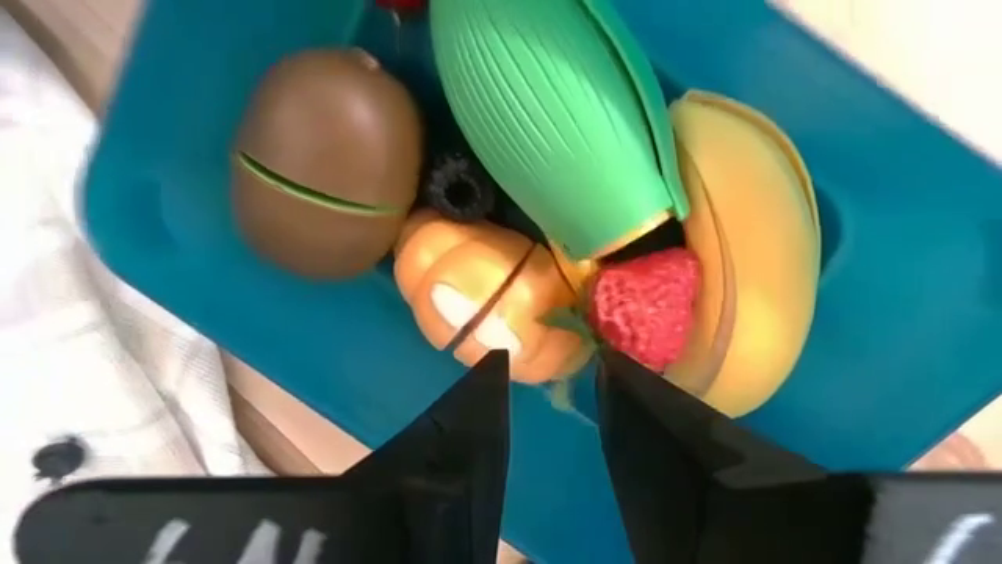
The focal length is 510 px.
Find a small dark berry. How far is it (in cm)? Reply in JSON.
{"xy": [456, 187], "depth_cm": 14.8}
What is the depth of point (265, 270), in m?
0.150
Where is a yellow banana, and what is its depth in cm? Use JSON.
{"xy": [764, 249], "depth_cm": 13.1}
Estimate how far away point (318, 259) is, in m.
0.144
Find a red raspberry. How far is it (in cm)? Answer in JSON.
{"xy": [642, 306], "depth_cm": 13.3}
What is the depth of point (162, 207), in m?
0.133
